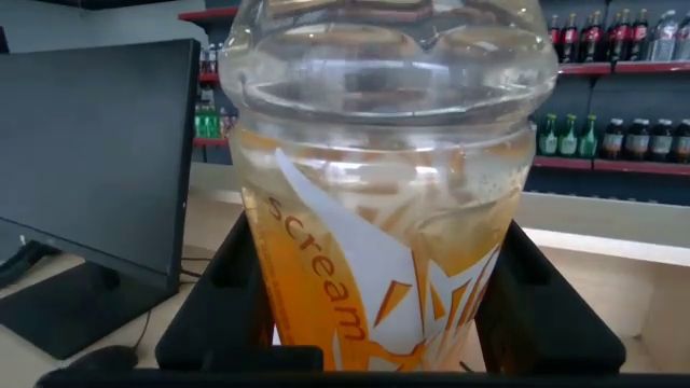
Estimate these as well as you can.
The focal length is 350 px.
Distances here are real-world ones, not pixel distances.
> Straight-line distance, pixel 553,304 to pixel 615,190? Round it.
212 centimeters
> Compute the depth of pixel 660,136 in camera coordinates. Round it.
153 centimeters
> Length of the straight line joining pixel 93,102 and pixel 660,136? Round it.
201 centimeters
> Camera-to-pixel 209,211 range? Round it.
66 centimeters
